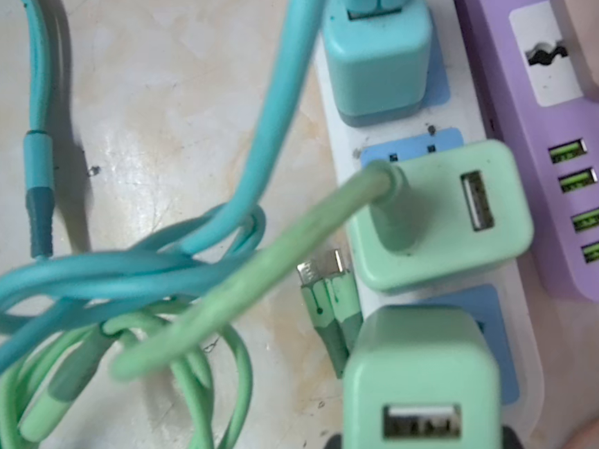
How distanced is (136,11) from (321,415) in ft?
0.530

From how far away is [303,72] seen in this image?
0.190 feet

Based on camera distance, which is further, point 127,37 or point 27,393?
point 127,37

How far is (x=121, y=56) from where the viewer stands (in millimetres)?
201

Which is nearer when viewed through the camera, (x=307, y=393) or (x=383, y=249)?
(x=383, y=249)

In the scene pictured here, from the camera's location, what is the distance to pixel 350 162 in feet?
0.488

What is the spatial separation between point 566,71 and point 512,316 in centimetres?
7.7

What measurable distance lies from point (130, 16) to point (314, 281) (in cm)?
12.3

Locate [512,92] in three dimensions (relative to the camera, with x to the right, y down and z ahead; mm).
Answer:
(69, -41, 138)

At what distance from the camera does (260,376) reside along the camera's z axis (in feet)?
0.582

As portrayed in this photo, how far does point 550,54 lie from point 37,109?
18.4 cm

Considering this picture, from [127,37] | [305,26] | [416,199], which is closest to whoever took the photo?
[305,26]

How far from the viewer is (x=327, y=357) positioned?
17.3cm

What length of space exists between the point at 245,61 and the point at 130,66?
4.4 cm

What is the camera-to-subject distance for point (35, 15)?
0.200 m

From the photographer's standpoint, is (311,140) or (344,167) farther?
(311,140)

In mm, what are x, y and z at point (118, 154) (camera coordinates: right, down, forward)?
(-64, -26, 197)

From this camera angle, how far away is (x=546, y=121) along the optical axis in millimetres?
135

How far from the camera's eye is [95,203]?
0.196 metres

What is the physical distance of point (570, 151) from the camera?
0.442 feet

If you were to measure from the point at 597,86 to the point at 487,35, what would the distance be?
41 millimetres

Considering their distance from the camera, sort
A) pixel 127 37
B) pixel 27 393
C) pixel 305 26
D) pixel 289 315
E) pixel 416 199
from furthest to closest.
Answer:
pixel 127 37 > pixel 289 315 > pixel 27 393 > pixel 416 199 > pixel 305 26

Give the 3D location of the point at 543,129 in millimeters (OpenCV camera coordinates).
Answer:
(78, -29, 135)
